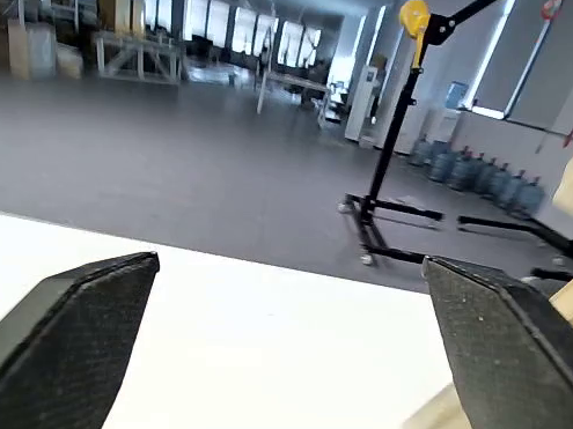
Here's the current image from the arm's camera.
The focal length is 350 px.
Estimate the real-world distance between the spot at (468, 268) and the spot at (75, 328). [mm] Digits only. 84
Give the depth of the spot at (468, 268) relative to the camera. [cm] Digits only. 8.1
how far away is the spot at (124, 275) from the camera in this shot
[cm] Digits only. 8.4
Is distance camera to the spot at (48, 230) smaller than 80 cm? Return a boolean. true
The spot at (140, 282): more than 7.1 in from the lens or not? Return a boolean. false
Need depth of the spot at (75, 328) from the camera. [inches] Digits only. 2.6
